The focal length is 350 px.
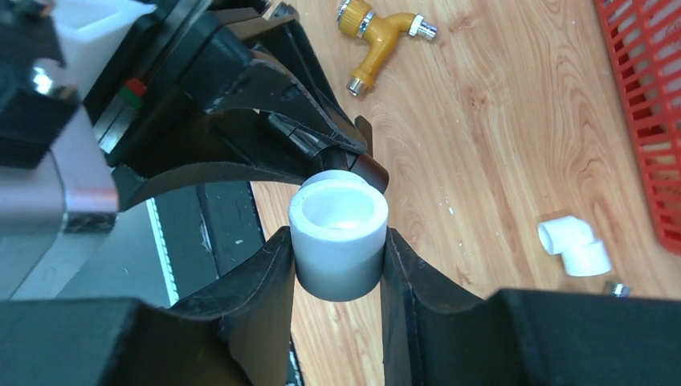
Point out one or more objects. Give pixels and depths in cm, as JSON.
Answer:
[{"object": "spare white elbow", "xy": [575, 247], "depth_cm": 33.1}, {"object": "yellow faucet", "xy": [377, 32], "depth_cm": 36.9}]

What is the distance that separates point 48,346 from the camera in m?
0.032

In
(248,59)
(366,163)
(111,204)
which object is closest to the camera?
(111,204)

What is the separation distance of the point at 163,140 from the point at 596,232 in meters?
0.413

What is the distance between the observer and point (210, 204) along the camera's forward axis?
15.92 inches

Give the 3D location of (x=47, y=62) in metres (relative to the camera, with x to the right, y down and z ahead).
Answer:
(-0.052, -0.023, 0.061)

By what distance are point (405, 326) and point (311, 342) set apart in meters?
0.347

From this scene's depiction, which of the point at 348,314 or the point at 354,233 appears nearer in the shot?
the point at 354,233

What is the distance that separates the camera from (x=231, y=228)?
402 millimetres

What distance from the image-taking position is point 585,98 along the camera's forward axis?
365 millimetres

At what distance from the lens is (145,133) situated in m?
0.108

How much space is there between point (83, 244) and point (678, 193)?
42.9cm

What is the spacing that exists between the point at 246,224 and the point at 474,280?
26.2 centimetres

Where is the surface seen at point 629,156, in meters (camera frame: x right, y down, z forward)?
(0.306, -0.036, 0.357)

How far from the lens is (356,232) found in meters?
0.110

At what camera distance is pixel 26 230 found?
54 millimetres

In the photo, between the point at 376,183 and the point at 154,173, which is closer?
the point at 154,173

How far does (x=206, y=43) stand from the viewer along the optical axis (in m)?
0.091
